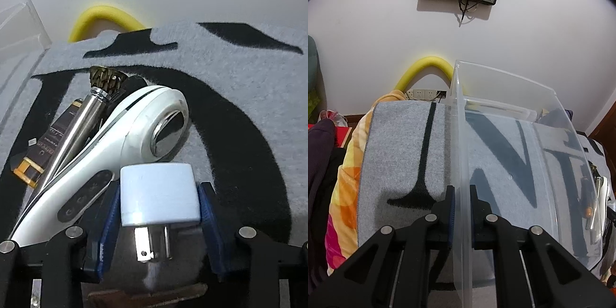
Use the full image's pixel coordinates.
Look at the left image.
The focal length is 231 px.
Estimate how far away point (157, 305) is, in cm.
9.3
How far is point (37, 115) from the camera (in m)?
0.196
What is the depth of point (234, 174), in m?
0.132
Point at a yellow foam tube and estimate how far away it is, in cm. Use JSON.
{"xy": [102, 11], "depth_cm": 91.5}
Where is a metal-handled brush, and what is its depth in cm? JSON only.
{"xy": [88, 109], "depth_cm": 14.8}
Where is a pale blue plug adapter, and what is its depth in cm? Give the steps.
Location: (159, 194)
Opposite edges: (121, 214), (200, 209)
Size in pixels = √((200 - 121)² + (214 - 209)²) = 79 px
Real size ≈ 3.6 cm
Distance = focal length × real size / size in pixels = 231 × 3.6 / 79 = 10.5 cm
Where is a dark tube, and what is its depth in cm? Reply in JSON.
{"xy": [51, 146], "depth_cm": 15.2}
